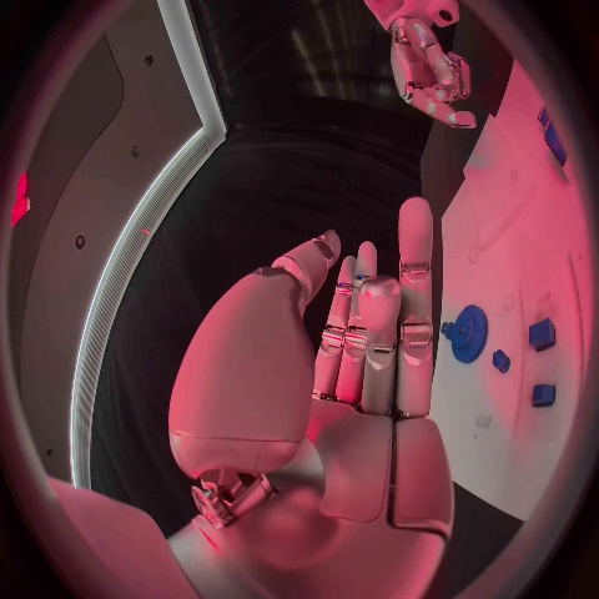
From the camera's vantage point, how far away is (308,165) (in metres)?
0.874

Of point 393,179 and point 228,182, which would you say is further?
point 228,182

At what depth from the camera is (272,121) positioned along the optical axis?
1073mm

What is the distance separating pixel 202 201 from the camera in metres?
1.007

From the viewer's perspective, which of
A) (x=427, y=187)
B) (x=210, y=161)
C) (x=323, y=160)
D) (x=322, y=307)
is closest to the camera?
(x=427, y=187)

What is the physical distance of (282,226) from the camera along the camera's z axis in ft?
2.522

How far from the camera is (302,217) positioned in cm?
76.1

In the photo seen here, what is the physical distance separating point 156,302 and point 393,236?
4.214 feet

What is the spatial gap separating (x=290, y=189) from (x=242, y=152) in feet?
2.194

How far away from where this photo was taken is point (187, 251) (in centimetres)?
86.3

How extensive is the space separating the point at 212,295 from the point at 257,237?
1.003 ft

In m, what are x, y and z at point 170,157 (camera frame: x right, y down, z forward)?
(-1.210, -1.053, 1.069)

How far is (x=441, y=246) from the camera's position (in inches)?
11.20

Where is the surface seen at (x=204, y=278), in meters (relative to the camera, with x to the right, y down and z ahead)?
(-0.490, -0.085, 0.768)

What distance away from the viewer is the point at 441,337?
8.76 inches

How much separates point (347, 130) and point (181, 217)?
4.164 feet

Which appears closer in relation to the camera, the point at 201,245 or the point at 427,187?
the point at 427,187

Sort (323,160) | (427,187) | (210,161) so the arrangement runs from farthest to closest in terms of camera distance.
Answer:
(210,161)
(323,160)
(427,187)

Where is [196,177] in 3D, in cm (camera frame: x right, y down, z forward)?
(-93.2, -87.1, 118.6)

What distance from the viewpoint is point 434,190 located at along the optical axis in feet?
1.162

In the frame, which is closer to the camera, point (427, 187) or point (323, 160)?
point (427, 187)

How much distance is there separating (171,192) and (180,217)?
0.396 meters

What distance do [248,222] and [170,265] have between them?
1.851 ft
